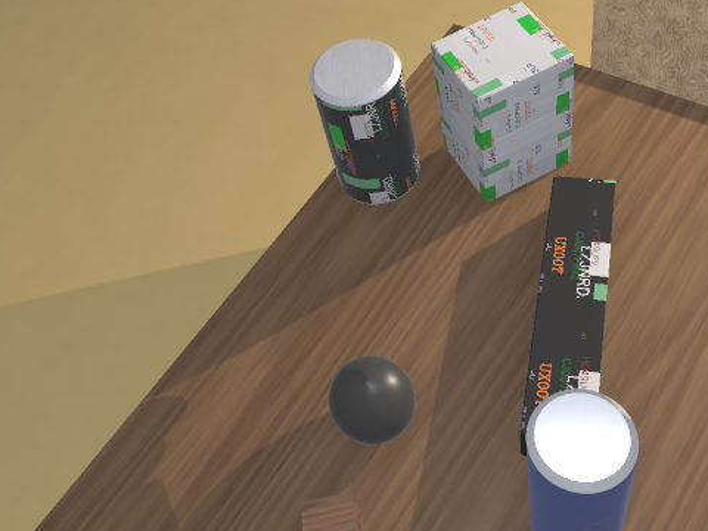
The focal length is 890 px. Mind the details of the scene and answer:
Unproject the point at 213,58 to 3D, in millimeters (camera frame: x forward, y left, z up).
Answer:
(1754, 283, 416)

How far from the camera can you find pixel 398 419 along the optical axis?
22.09 inches

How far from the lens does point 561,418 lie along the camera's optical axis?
443 mm

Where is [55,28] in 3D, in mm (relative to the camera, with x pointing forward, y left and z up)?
(1896, 652, 517)

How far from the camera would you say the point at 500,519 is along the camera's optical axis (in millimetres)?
556

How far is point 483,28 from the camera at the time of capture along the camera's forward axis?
626mm

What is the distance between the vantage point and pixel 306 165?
1557 millimetres

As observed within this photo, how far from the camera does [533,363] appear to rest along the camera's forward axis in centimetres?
56.6

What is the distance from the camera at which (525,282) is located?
64.2 cm

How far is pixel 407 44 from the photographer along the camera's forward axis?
1.678m

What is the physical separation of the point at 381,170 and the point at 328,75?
0.283 feet

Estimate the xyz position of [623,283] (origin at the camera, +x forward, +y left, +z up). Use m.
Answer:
(0.628, -0.189, -0.012)

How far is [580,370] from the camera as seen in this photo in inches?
21.97
